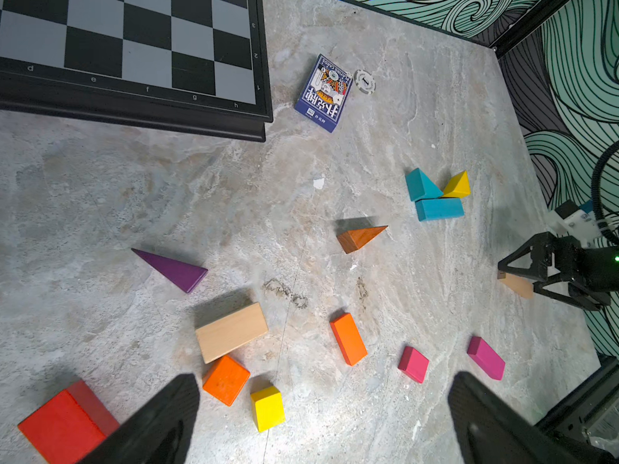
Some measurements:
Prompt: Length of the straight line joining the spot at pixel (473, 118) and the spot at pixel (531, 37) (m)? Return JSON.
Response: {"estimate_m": 0.294}

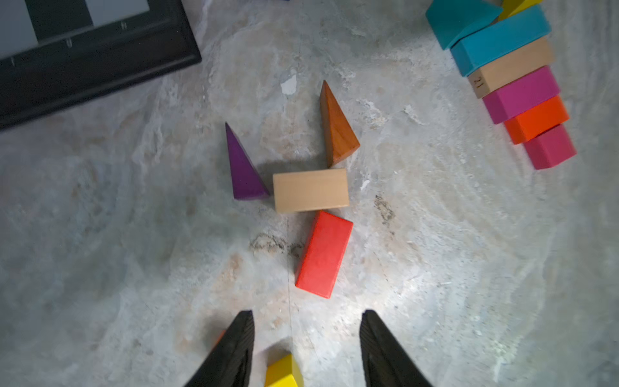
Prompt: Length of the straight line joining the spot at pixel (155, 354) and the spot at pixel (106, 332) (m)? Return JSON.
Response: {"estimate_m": 0.045}

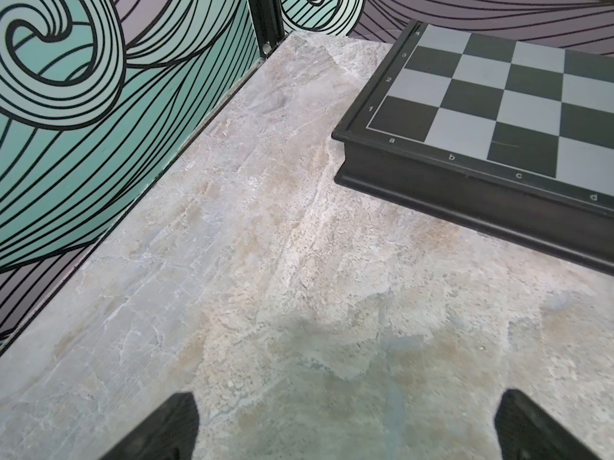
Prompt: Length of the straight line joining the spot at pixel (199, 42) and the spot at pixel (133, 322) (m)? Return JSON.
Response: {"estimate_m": 0.275}

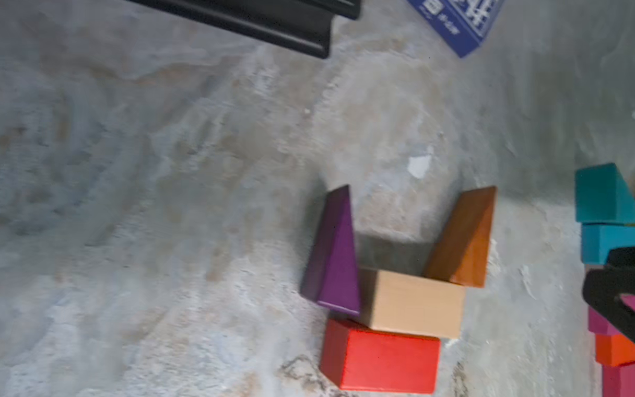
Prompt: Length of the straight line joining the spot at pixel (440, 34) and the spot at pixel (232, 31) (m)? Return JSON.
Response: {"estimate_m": 0.133}

